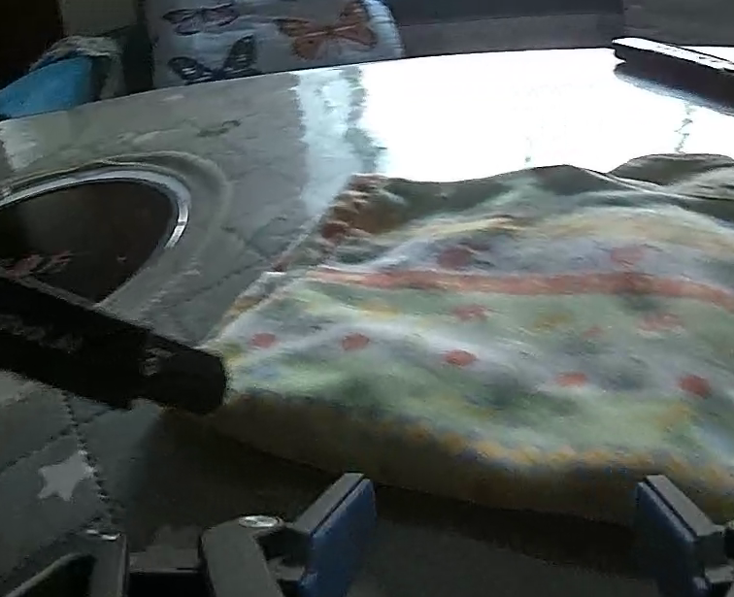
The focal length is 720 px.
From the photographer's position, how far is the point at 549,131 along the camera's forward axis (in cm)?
43.9

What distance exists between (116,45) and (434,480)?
6.575ft

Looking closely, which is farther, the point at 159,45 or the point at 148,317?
the point at 159,45

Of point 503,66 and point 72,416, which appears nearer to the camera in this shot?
point 72,416

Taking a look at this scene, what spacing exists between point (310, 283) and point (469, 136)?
0.700ft

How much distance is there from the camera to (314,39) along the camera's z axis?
66.10 inches

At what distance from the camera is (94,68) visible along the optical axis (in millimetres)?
1791

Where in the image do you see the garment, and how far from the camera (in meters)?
[650, 343], 0.207 meters

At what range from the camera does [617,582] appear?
0.541ft

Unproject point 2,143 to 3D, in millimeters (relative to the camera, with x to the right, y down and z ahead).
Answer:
(-379, -156, 659)

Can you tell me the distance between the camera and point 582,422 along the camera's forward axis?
0.188m

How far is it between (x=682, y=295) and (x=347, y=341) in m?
0.112

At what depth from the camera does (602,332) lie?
0.715 ft

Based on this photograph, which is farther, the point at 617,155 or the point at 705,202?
the point at 617,155

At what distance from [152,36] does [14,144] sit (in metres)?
1.298

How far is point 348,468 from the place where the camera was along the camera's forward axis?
208 millimetres

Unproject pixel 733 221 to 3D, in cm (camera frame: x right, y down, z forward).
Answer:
(15.0, -3.3, 26.9)

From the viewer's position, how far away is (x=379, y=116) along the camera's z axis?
1.674ft
